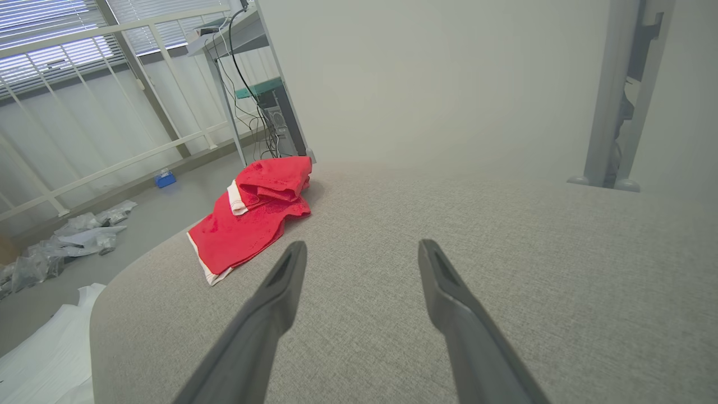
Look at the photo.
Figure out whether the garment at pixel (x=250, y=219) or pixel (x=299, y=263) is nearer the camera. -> Pixel (x=299, y=263)
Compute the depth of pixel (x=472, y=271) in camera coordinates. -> 0.222 meters
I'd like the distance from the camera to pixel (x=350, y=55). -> 0.788 meters
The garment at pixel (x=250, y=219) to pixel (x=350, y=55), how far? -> 0.611 meters
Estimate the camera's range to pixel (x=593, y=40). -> 0.429 meters
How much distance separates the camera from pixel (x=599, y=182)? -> 0.530 meters
